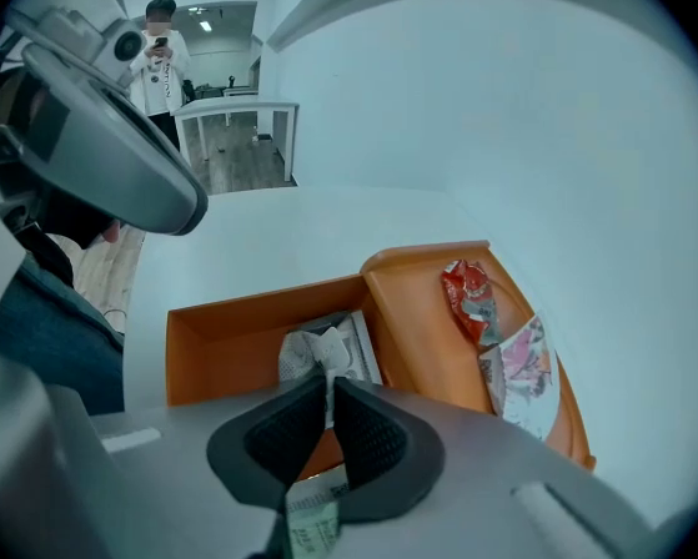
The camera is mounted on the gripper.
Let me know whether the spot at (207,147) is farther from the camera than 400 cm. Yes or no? No.
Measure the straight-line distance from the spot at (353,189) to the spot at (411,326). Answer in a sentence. Going straight from the spot at (353,189) to the spot at (411,326) covers 29.4 cm.
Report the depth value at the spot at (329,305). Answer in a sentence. The spot at (329,305) is at a depth of 13.8 cm.
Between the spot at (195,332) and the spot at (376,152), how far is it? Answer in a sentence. The spot at (195,332) lies at a distance from the spot at (376,152) of about 77.1 cm.
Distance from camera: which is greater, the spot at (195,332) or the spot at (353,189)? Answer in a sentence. Ranking the spot at (195,332) and the spot at (353,189) by depth, the farther comes out as the spot at (353,189).
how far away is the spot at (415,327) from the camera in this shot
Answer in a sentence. Seen from the camera, the spot at (415,327) lies at a depth of 10.1 cm.
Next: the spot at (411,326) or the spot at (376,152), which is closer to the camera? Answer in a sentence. Between the spot at (376,152) and the spot at (411,326), the nearer to the camera turns out to be the spot at (411,326).
